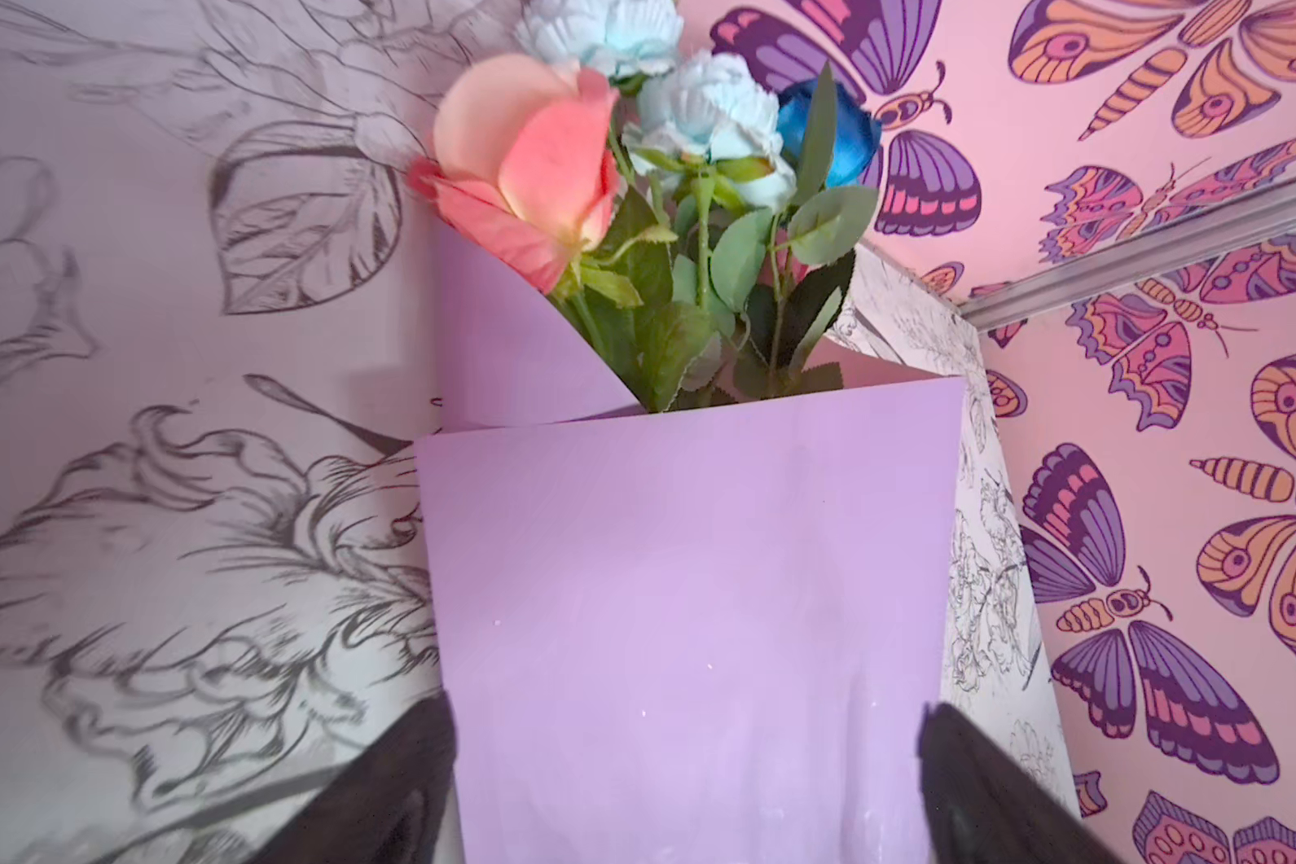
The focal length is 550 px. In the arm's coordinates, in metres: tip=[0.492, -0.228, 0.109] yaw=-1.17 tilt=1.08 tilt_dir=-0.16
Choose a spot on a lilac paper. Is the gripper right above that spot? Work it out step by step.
Lilac paper: pixel (694, 578)
Spot straight below the gripper: (437, 708)
Error right in the picture: about 0.060 m
Error up in the picture: about 0.034 m
Picture right, in the arm's axes = (cos(yaw), sin(yaw)) = (cos(-1.17), sin(-1.17)) = (0.390, -0.921)
Picture up, in the arm's axes = (-sin(yaw), cos(yaw)) = (0.921, 0.390)
Move = error right * picture right + error up * picture up = 0.060 * (0.390, -0.921) + 0.034 * (0.921, 0.390) = (0.055, -0.042) m
Goal = tip + move = (0.492, -0.228) + (0.055, -0.042) = (0.547, -0.270) m
Length of the move = sqrt(0.055^2 + (-0.042)^2) = 0.069 m
Lined up (within 0.02 m)? 0.069 >= 0.02, so no
